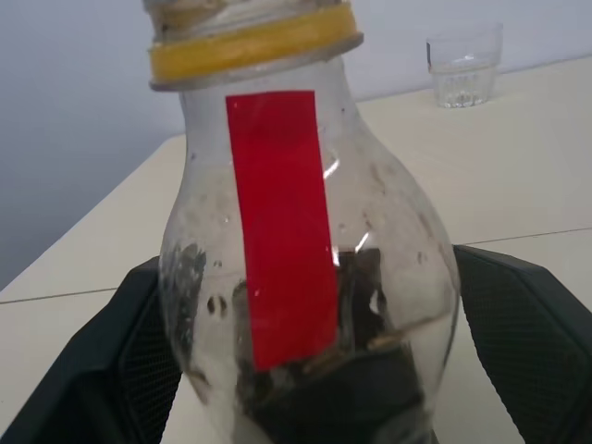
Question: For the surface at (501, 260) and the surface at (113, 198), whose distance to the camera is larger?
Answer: the surface at (113, 198)

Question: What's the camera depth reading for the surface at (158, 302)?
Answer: 72 millimetres

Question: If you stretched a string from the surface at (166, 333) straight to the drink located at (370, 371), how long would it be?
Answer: 41 millimetres

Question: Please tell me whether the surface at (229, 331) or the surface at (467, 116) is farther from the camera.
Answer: the surface at (467, 116)

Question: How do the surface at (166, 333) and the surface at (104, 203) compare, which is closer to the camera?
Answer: the surface at (166, 333)

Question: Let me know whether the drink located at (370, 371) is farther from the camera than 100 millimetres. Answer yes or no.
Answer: no

